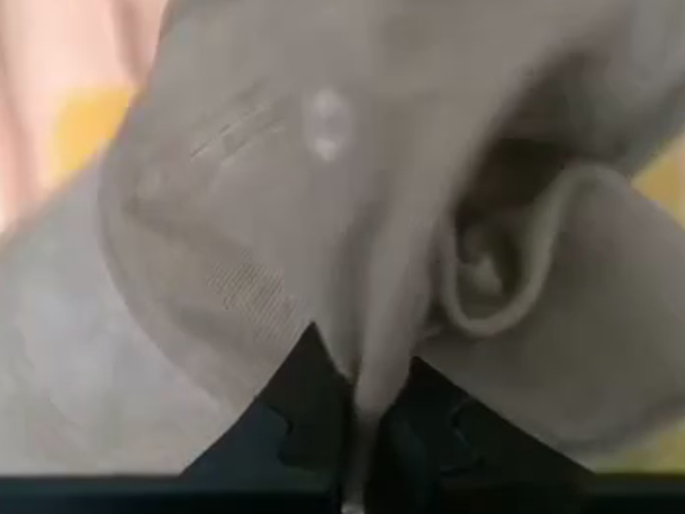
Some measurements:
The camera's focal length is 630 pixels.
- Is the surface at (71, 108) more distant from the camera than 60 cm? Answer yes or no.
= no
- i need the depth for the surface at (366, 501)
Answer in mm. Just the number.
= 88
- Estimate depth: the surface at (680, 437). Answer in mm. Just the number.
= 317
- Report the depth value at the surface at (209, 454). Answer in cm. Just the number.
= 6.3
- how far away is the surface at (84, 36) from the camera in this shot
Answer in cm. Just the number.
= 32.1
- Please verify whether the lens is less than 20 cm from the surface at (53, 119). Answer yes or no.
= no
